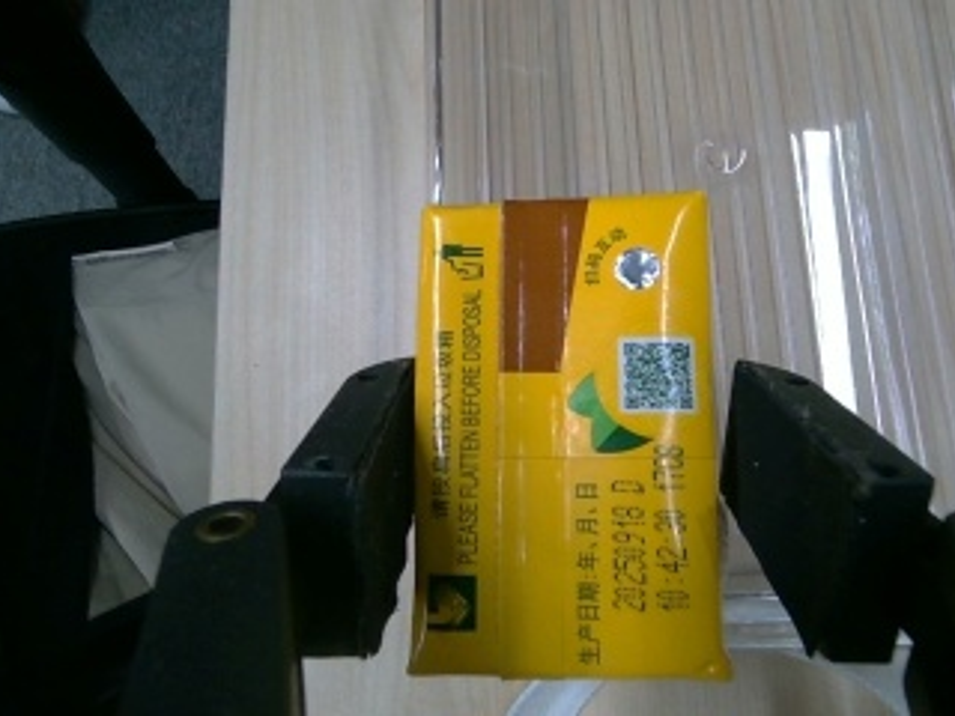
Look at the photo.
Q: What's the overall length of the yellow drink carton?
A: It's about 0.06 meters long.
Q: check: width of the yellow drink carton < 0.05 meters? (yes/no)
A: Yes.
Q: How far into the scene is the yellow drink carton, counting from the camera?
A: I'd say 0.08 meters.
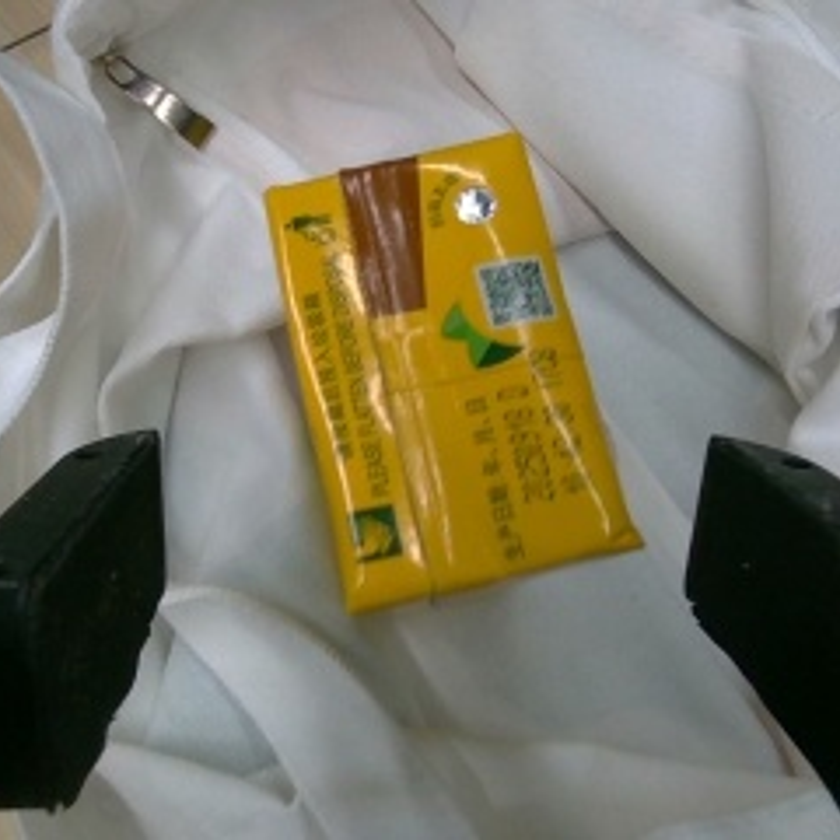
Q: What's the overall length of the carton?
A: It's about 0.06 meters long.
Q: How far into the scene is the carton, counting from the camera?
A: I'd say 0.10 meters.
